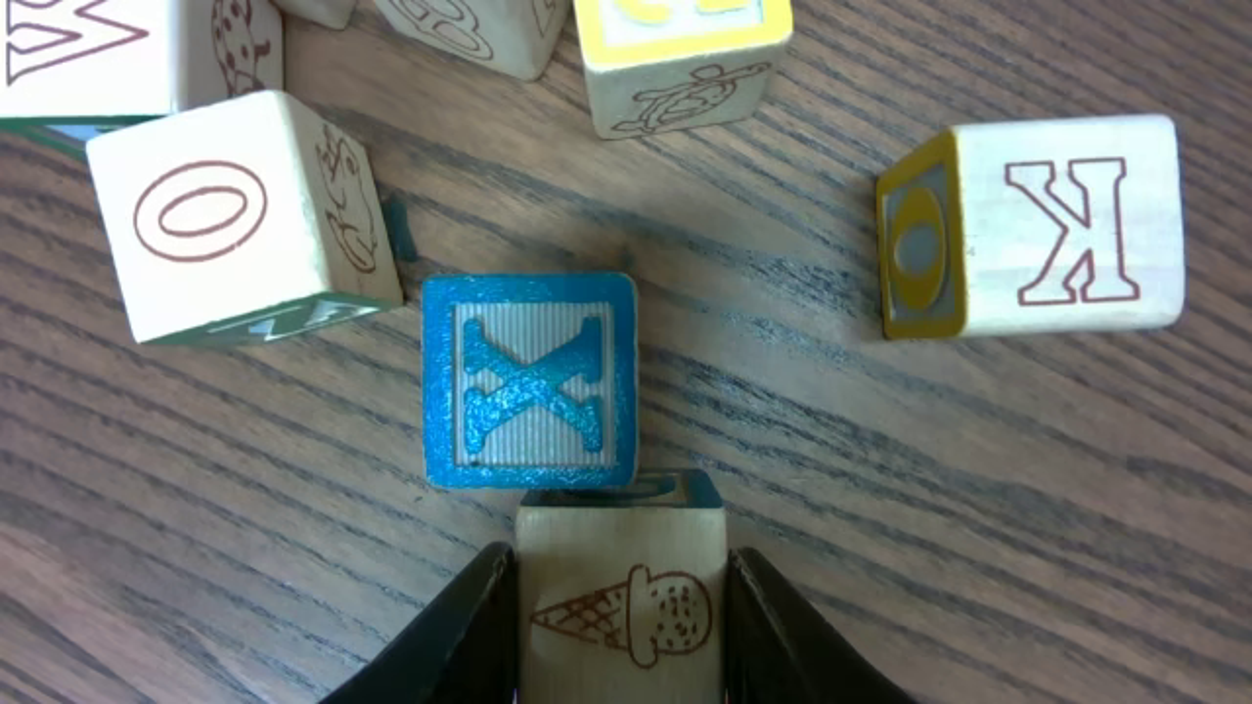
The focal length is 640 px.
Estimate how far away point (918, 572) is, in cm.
11.6
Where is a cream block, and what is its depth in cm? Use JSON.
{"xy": [237, 196], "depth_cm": 8.8}
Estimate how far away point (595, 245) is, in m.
0.118
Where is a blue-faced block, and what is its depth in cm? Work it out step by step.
Pixel: (529, 343)
Opposite edges: (425, 381), (636, 381)
Span in the image = 636 - 425 = 211 px
Actual span: about 2.9 cm
Depth = focal length * actual span / span in the image = 640 * 2.9 / 211 = 8.8 cm
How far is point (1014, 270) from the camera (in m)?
0.086
